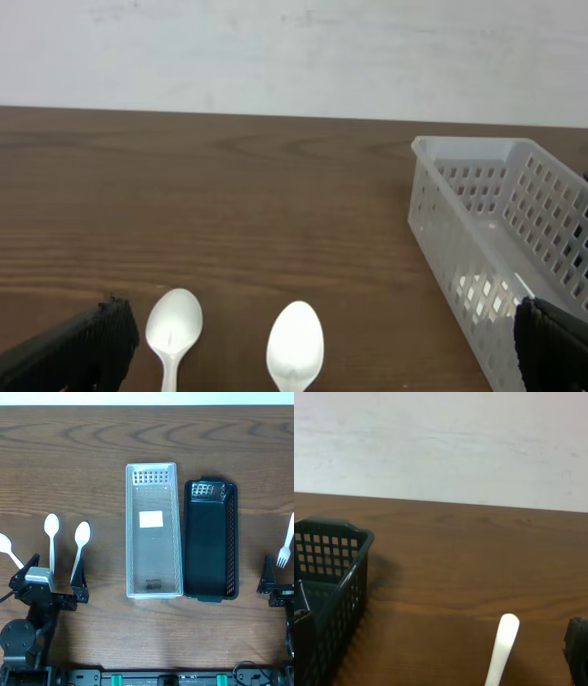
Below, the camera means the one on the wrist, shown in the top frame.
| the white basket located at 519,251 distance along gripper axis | 252 millimetres |
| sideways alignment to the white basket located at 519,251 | 194 millimetres right |
